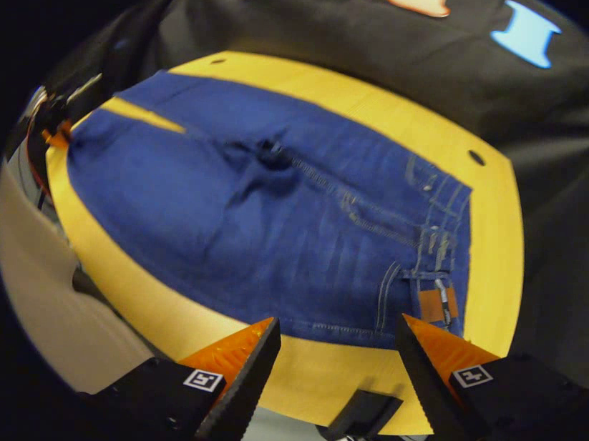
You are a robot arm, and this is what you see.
The z-distance from the camera to pixel (466, 348) is seven centimetres.
The camera depth at pixel (154, 184) is twenty-seven centimetres.
Between pixel (224, 193) and pixel (162, 317), the nearer to the camera turns out to be pixel (162, 317).
The camera is separated from pixel (355, 216) by twenty-six centimetres.
The estimated depth of pixel (245, 204) from the camera is twenty-five centimetres.
The camera depth at pixel (523, 191) is fifty-two centimetres.
